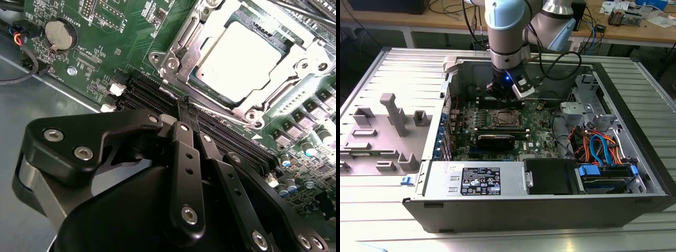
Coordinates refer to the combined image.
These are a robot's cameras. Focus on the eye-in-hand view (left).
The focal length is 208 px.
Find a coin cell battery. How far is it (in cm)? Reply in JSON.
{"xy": [59, 32], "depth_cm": 14.3}
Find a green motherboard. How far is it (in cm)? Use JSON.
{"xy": [111, 31], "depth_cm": 14.3}
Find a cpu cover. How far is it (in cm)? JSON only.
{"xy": [184, 42], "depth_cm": 13.2}
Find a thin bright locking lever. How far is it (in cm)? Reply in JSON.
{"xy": [165, 90], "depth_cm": 15.9}
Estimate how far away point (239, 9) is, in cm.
11.9
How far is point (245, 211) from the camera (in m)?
0.075
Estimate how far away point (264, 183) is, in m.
0.107
